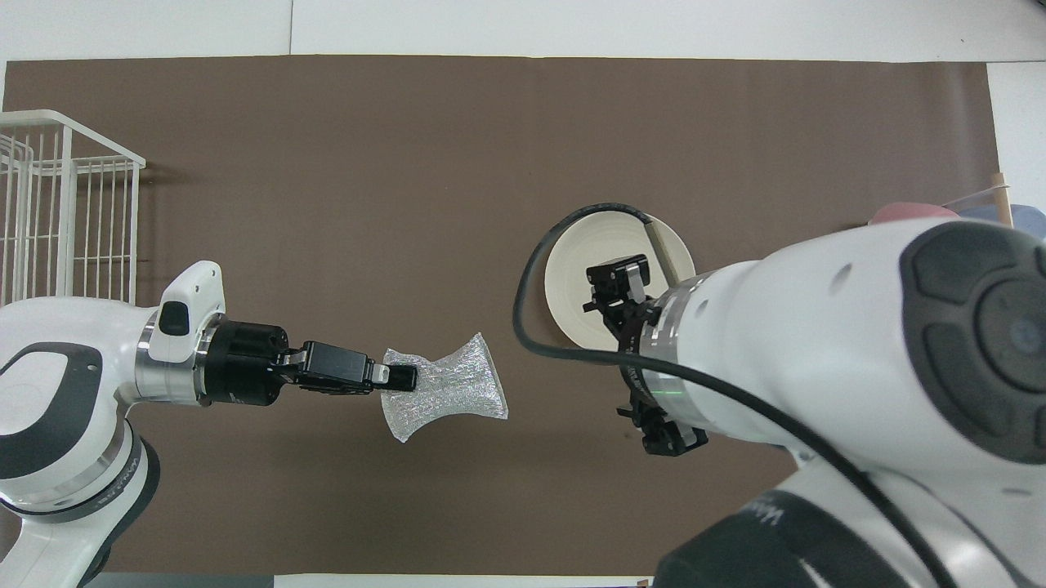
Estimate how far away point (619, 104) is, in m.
0.89
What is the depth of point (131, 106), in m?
0.89
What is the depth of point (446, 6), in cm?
91.2
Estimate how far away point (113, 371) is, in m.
0.47
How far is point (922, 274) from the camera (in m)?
0.16
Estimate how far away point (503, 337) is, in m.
0.85
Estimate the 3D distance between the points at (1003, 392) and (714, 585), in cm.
10.5
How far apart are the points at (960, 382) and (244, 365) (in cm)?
49.1
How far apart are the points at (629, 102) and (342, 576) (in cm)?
83.9
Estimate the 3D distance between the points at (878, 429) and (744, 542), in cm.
6.6
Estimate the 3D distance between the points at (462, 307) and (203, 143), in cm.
49.0
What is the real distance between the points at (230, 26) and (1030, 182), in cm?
130.1
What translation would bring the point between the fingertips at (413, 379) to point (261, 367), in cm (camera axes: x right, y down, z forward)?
-12.2, -1.9, -5.3
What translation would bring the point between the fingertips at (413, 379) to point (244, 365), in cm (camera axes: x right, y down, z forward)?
-13.6, -2.0, -5.5
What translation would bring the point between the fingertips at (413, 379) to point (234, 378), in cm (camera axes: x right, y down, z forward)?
-14.4, -0.9, -5.6
